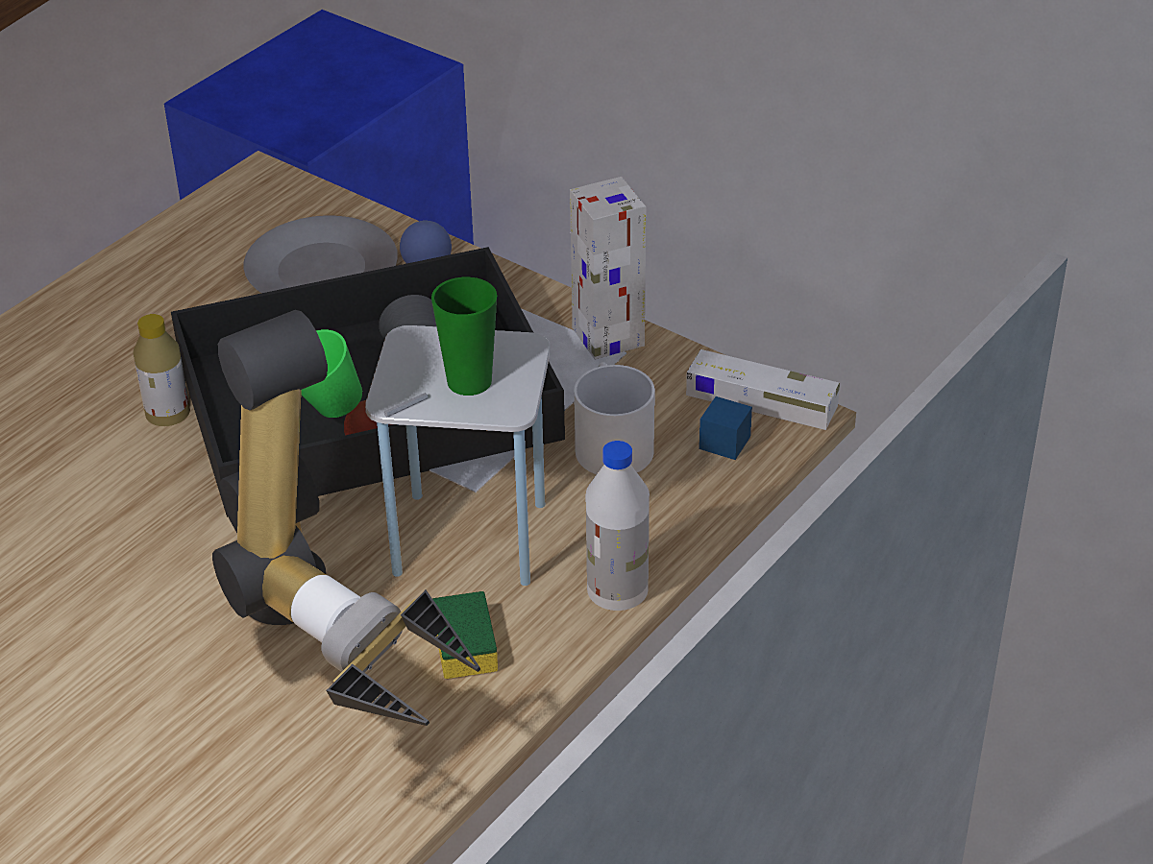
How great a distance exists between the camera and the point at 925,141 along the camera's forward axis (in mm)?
4366

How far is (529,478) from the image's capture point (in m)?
2.337

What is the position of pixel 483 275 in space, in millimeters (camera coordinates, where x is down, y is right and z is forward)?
(-198, -117, 2573)

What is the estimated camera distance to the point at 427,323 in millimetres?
2444

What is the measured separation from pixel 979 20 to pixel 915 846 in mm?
2709

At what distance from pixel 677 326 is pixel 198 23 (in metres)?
1.605

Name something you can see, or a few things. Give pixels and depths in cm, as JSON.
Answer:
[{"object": "plate", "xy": [317, 252], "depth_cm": 267.4}]

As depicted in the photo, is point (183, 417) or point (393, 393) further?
point (183, 417)

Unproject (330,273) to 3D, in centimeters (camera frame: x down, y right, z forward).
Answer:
(-20.5, -31.8, 263.8)

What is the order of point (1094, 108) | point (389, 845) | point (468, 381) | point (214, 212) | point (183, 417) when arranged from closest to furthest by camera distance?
1. point (389, 845)
2. point (468, 381)
3. point (183, 417)
4. point (214, 212)
5. point (1094, 108)

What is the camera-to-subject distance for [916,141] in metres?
4.367

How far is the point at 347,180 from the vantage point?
3610 mm

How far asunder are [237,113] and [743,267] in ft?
3.415

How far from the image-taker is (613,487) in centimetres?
207.8

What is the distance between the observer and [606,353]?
2.498 m

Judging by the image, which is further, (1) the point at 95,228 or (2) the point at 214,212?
(1) the point at 95,228

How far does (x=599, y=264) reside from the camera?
240.6cm

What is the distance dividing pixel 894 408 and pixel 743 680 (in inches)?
75.88
